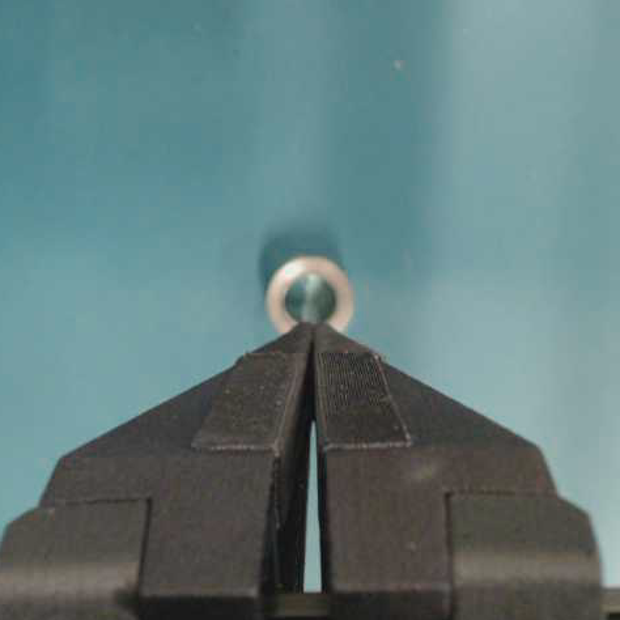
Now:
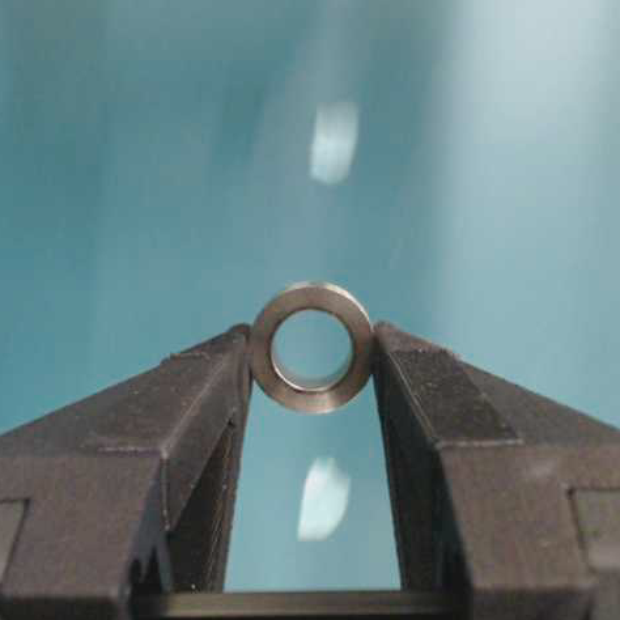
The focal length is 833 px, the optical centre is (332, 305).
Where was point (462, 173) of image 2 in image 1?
[471, 37]
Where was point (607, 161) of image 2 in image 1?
out of view
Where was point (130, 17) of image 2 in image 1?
out of view
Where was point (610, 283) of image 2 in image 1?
[609, 154]
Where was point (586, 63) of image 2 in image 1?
out of view
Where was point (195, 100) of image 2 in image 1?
out of view
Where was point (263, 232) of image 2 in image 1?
[270, 98]
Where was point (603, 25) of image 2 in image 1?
out of view
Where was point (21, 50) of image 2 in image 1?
out of view
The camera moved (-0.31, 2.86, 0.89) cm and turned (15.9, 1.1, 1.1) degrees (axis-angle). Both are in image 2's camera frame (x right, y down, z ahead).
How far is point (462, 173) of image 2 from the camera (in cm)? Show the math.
Same point in image 1: (471, 37)
Lens distortion: small
Without the rotation = (471, 37) rotated by (-15.9, -1.1, -1.1) degrees = (446, 275)
Shift in y = 275 - 173 = 102 px
Pixels from centre = 275 - 305 = -30 px
Depth = (focal length * move down - pixels from centre * move ahead) / shift = (833 * 2.86 - (-30) * 0.89) / 102 = (2382.38 - (-26.7)) / 102 = 2409.08 / 102 = 23.6 cm
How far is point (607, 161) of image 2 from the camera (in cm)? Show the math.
Same point in image 1: out of view, so can't triangulate
Estimated depth ~ 23.9 cm
